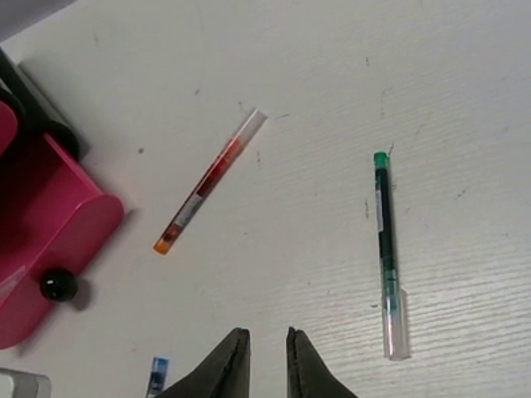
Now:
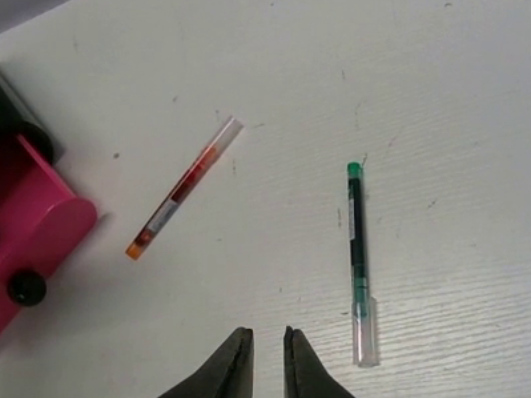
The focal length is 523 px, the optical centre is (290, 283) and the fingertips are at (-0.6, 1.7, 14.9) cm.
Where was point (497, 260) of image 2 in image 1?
[530, 249]
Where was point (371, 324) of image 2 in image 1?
[402, 316]
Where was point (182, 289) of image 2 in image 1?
[211, 284]
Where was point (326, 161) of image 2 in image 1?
[352, 151]
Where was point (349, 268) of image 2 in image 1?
[378, 261]
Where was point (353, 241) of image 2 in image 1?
[381, 233]
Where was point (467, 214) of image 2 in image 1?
[499, 203]
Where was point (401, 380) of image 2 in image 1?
[432, 372]
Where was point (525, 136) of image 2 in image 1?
out of view
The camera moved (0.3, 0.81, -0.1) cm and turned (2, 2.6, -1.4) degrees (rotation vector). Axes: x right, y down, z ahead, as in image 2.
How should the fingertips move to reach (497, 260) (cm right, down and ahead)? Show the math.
Match in image 1: (530, 249)
Lens distortion: small
With the camera's turn undone = (530, 249) rotated by (-2, -2.6, 1.4) degrees = (502, 273)
Parallax in y = 273 - 260 = 13 px
Pixels from centre = 273 - 283 = -10 px
Depth = (focal length * move down - pixels from centre * move ahead) / parallax = (523 * 0.81 - (-10) * (-0.1)) / 13 = (423.63 - 1) / 13 = 422.63 / 13 = 32.5 cm
Right of the camera = (x - centre x) * depth / focal length = (497 - 290) * 32.5 / 523 = 12.9 cm
Down from the camera = (y - centre y) * depth / focal length = (260 - 283) * 32.5 / 523 = -1.4 cm
Offset = (right, down, depth) - fingertips = (12.9, -1.4, 32.5) - (-0.6, 1.7, 14.9) = (13.5, -3.1, 17.6) cm
Would closing now pinch that exact spot? no
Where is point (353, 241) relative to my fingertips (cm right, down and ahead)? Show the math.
Match in image 1: (381, 233)
Lens distortion: small, but the parallax is too slight for a reliable depth
Depth by eye ~ 35.3 cm
Right of the camera = (x - centre x) * depth / focal length = (353 - 290) * 35.3 / 523 = 4.3 cm
Down from the camera = (y - centre y) * depth / focal length = (241 - 283) * 35.3 / 523 = -2.8 cm
Offset = (right, down, depth) - fingertips = (4.3, -2.8, 35.3) - (-0.6, 1.7, 14.9) = (4.9, -4.5, 20.4) cm
Would closing now pinch that exact spot? no
